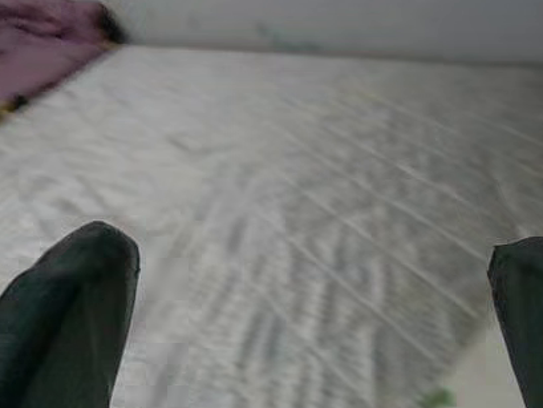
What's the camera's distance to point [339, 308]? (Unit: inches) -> 25.4 inches
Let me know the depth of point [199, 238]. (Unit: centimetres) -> 76.4 centimetres
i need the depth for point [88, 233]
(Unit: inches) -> 3.6 inches
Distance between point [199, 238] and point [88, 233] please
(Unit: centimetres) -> 67.7 centimetres
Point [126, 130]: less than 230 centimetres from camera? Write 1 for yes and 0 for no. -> 1
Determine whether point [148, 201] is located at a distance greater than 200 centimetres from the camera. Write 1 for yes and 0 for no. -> 0
